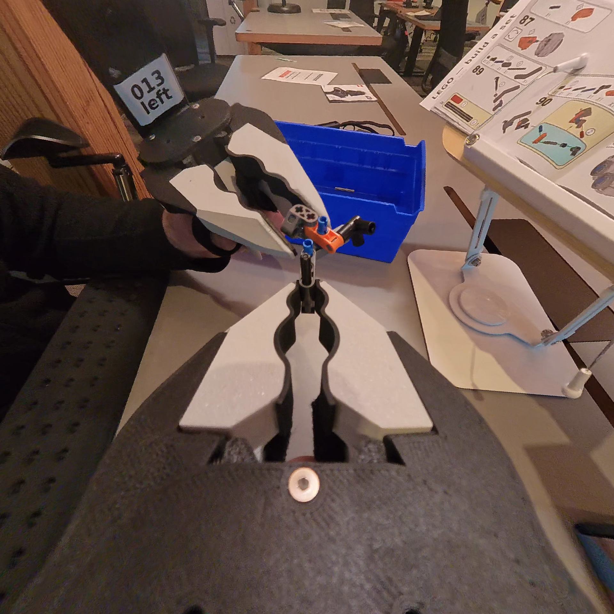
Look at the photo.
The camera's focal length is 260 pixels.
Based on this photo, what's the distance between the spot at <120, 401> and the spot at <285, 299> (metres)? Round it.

About 0.25 m apart.

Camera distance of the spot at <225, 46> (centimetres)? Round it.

I'd estimate 406 cm.

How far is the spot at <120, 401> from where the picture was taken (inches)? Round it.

Its depth is about 10 in.

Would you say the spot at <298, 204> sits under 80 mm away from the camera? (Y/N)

N

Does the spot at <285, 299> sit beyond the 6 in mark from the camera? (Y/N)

N

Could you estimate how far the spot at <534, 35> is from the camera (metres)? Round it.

The camera is 0.25 m from the spot at <534, 35>.

